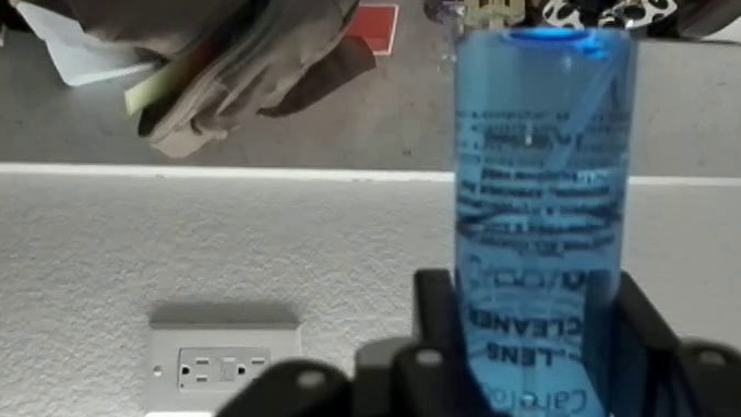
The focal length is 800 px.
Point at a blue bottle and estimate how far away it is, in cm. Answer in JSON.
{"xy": [537, 201], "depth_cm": 13.7}
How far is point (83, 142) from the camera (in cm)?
59.2
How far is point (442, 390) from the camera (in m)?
0.117
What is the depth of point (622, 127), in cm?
13.8
